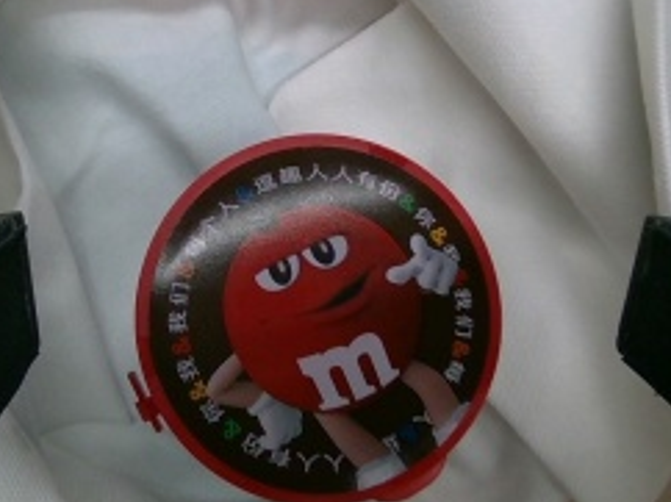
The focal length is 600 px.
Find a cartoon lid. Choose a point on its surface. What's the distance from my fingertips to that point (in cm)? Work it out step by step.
Where the fingertips would meet: at (339, 243), depth: about 11.2 cm
Cartoon lid: at (320, 317), depth: about 10.3 cm
Ahead = object depth - fingertip depth = 10.3 - 11.2 = -0.9 cm
Right of the fingertips: about -0.4 cm
Down from the fingertips: about 1.2 cm
Distance = sqrt(ahead^2 + right^2 + down^2) = sqrt((-0.9)^2 + (-0.4)^2 + 1.2^2) = 1.6 cm
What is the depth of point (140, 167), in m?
0.184
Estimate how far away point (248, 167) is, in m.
0.107
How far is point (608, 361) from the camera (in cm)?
16.3
